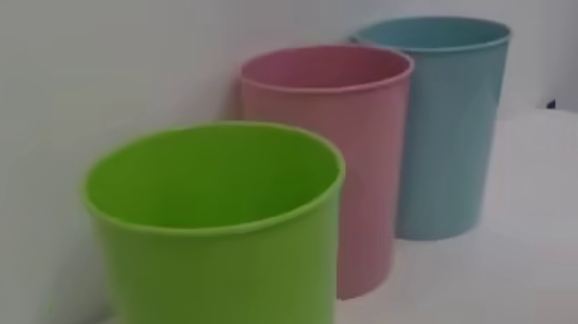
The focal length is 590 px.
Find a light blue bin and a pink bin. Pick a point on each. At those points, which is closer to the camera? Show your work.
Light blue bin: at (458, 77), depth ≈ 58.7 cm
Pink bin: at (359, 101), depth ≈ 49.8 cm
Comparison: 49.8 < 58.7
Answer: pink bin
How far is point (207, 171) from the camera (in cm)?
45.3
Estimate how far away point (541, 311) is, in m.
0.556
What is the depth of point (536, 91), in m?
0.982
